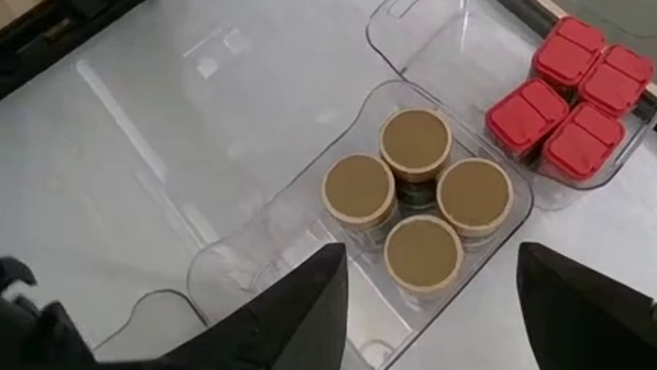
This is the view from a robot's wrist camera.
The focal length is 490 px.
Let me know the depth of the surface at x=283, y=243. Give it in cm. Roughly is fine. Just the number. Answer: 51
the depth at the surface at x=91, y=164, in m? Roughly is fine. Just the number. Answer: 0.58
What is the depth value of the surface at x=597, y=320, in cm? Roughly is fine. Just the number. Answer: 7
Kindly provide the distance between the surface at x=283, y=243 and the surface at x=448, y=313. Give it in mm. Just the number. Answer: 177
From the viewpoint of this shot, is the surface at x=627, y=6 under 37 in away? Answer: no
